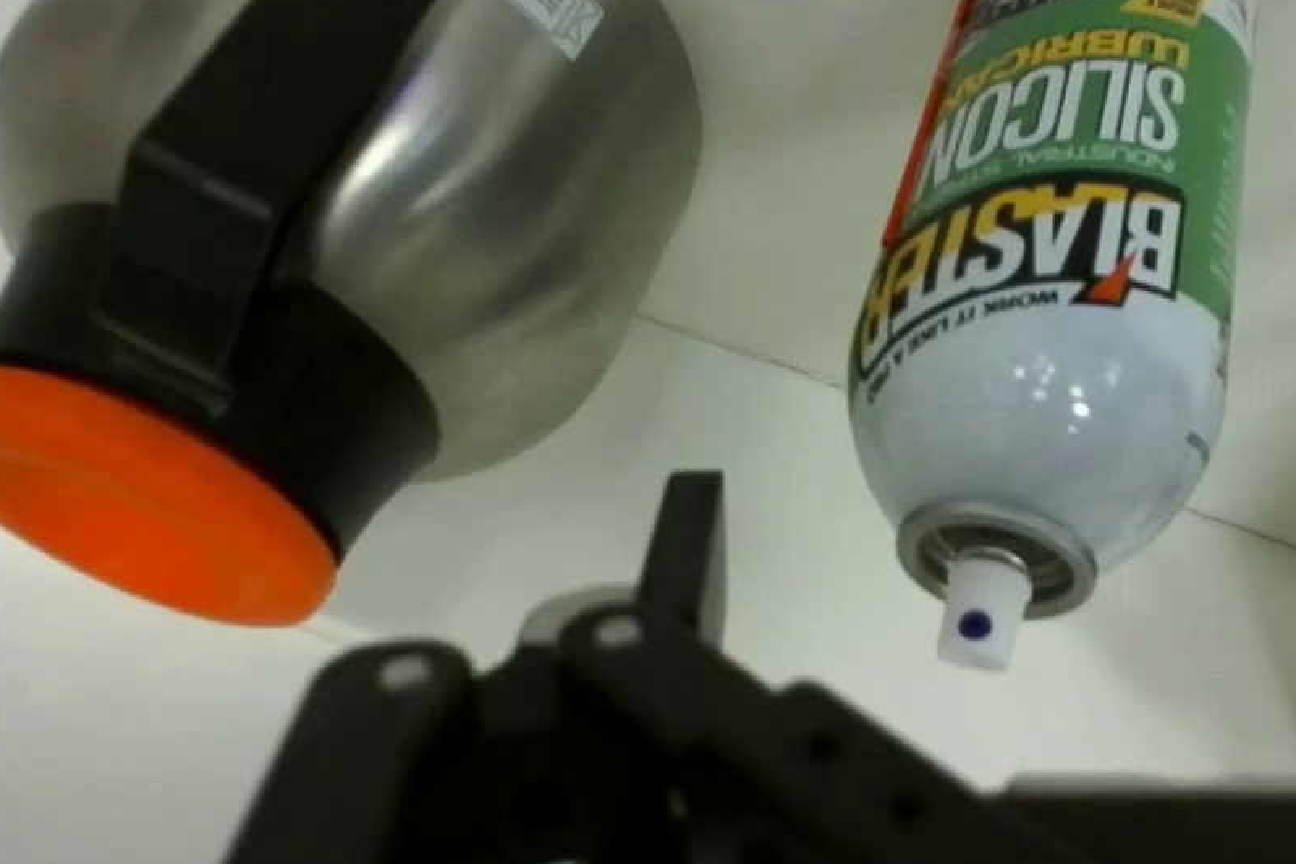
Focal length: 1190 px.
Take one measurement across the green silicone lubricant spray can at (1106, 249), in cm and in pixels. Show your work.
Real size ~ 6.0 cm
Endpoints: (886, 231), (1233, 260)
Size in pixels = sqrt((1233 - 886)**2 + (260 - 231)**2) = 348 px
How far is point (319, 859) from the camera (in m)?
0.09
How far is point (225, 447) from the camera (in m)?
0.24
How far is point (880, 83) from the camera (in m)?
0.35
